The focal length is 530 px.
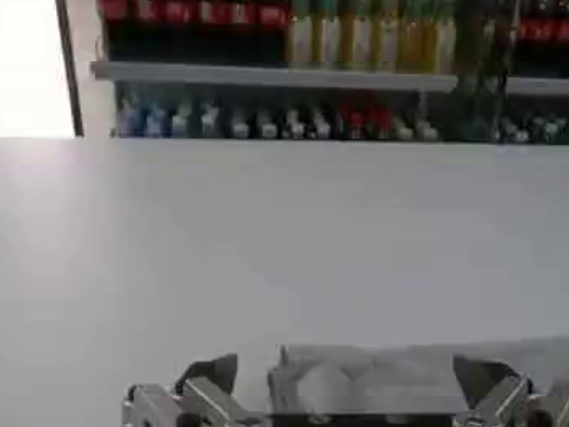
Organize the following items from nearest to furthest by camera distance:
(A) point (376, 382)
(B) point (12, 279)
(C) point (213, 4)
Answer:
(A) point (376, 382) < (B) point (12, 279) < (C) point (213, 4)

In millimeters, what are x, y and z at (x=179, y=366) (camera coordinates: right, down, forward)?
(-53, 79, 273)

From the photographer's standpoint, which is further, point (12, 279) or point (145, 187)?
point (145, 187)

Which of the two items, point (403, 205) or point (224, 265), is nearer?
point (224, 265)

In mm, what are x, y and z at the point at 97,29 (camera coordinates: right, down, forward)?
(-443, -435, 1307)

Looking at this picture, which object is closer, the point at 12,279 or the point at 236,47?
the point at 12,279

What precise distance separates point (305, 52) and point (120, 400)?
3.838 feet

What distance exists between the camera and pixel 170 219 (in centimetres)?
42.1

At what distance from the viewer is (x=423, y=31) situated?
1.315m

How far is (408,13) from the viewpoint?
1307 mm

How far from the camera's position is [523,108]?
157.3cm

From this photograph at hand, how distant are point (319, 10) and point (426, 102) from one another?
44.9cm

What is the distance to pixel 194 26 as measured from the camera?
126.9 centimetres

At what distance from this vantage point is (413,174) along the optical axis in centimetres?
52.8

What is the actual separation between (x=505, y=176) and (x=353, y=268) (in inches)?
10.15

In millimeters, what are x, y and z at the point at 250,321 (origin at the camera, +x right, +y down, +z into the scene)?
(-19, 63, 308)

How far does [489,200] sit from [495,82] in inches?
34.41

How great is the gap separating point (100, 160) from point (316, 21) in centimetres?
90.3

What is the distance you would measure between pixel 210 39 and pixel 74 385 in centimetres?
115.2

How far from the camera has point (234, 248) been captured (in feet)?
1.256

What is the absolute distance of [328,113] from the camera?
4.925 ft

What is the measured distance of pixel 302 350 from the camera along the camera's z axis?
0.276 meters

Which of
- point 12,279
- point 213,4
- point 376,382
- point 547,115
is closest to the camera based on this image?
point 376,382
